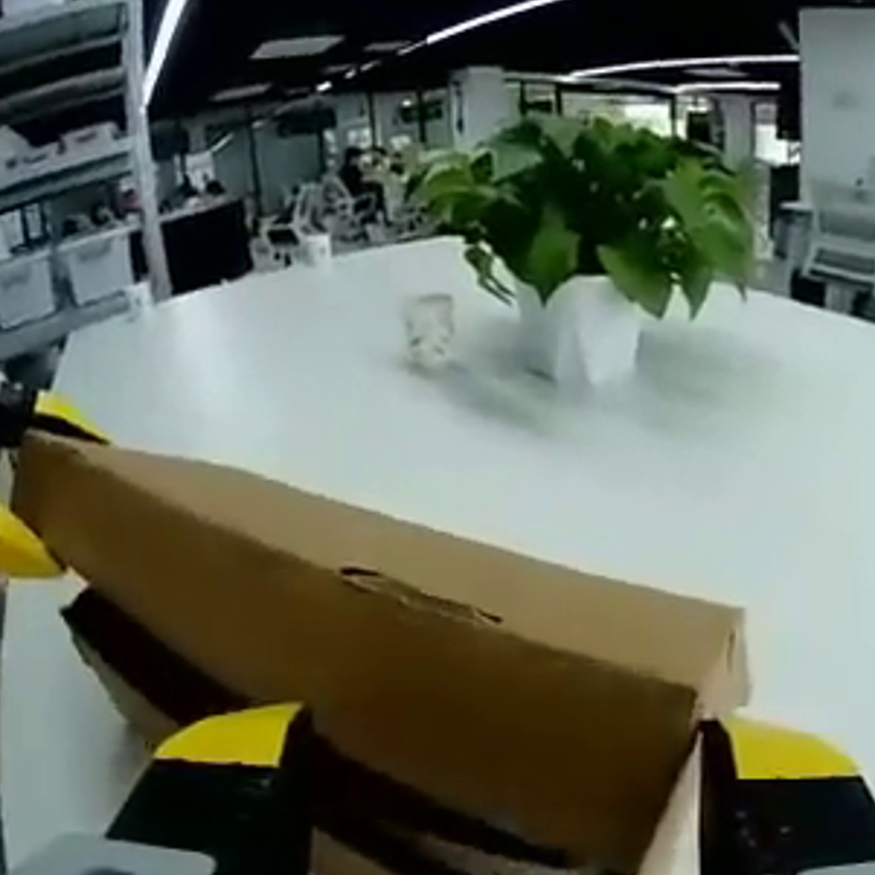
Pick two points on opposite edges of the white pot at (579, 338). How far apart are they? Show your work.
True span ~ 13.4 cm
Edge pixels: (525, 339), (640, 326)
Apparent span = sqrt((640 - 525)**2 + (339 - 326)**2) = 116 px
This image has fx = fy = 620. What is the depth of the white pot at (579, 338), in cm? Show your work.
Depth = focal length * true span / apparent span = 620 * 13.4 / 116 = 71.6 cm
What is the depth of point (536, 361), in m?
0.719
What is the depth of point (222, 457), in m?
0.571
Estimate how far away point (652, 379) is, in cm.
69.6
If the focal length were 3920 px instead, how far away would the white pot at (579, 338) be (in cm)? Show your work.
Depth = focal length * true span / apparent span = 3920 * 13.4 / 116 = 452.8 cm
